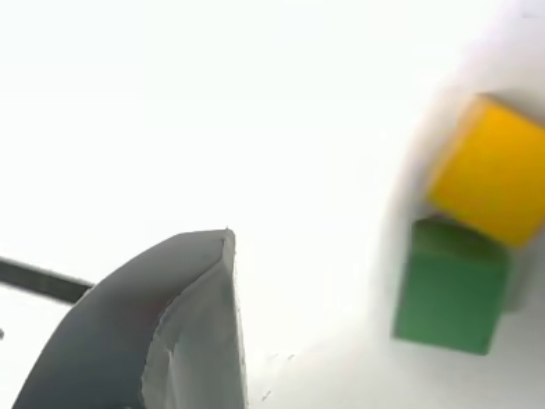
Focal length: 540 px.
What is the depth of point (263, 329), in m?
0.301
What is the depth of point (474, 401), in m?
0.276
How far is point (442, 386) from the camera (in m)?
0.279
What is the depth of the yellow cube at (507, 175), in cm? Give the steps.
Actual span ≈ 4.1 cm
Opposite edges: (478, 230), (535, 124)
Span in pixels = √((535 - 478)² + (230 - 124)²) = 120 px
Depth = focal length · actual span / span in pixels = 540 · 4.1 / 120 = 18.4 cm
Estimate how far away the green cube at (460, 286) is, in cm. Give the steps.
Actual span ≈ 3.9 cm
Opposite edges: (403, 275), (504, 295)
Span in pixels = √((504 - 403)² + (295 - 275)²) = 103 px
Depth = focal length · actual span / span in pixels = 540 · 3.9 / 103 = 20.4 cm
